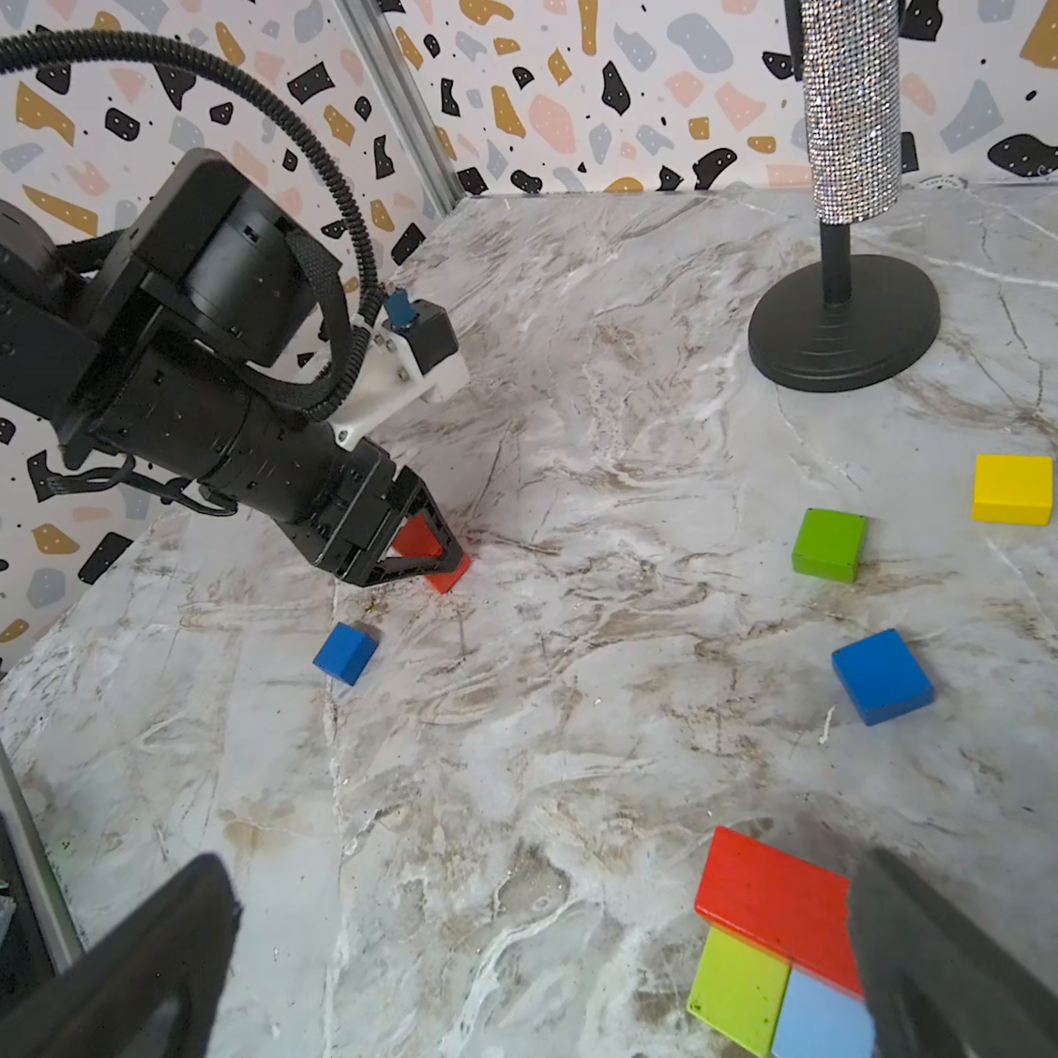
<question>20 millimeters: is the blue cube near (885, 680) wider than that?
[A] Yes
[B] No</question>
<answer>[A]</answer>
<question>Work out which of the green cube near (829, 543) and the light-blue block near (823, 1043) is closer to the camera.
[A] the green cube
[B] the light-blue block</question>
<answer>[B]</answer>
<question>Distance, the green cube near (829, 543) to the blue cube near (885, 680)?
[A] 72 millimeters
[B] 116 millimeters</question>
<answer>[A]</answer>
